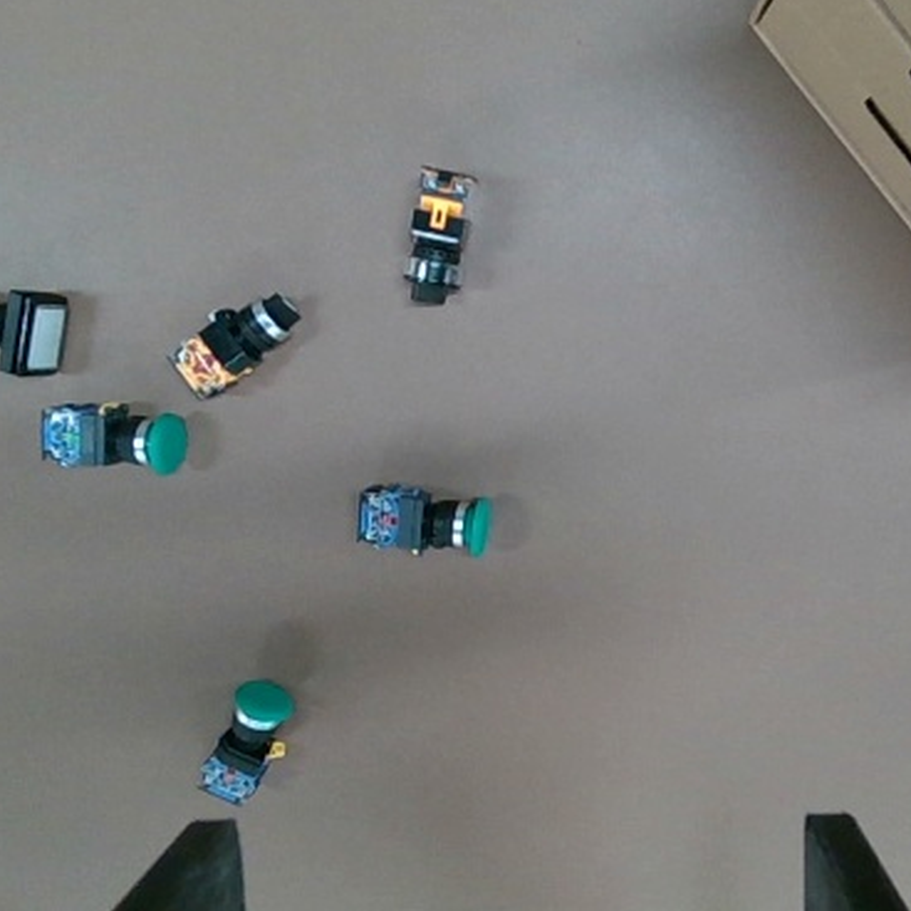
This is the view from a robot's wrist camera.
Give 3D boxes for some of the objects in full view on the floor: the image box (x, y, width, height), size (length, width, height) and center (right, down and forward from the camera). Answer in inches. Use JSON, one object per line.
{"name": "small robot with teal top", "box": [42, 404, 146, 71], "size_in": [3.2, 1.4, 1.3], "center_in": [-8.1, -0.5, 24.7]}
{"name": "small robot with teal top", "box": [356, 485, 137, 72], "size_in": [3.2, 1.5, 1.1], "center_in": [-0.6, 1.5, 24.0]}

